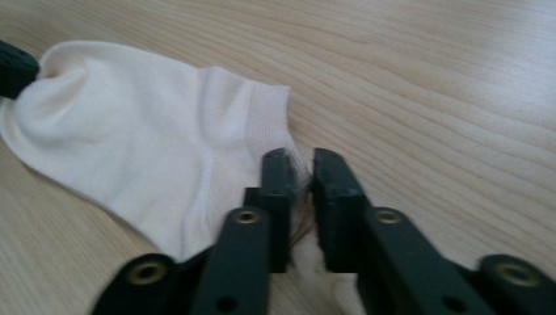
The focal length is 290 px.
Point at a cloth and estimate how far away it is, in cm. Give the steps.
Pixel: (150, 130)
Edge pixels: (108, 210), (199, 68)
Apparent size = sqrt((199 - 108)**2 + (210 - 68)**2) = 169 px
True size ~ 8.1 cm
Distance = focal length * true size / apparent size = 290 * 8.1 / 169 = 13.9 cm
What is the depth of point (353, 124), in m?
0.144
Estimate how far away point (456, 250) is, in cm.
10.6
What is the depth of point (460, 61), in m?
0.158
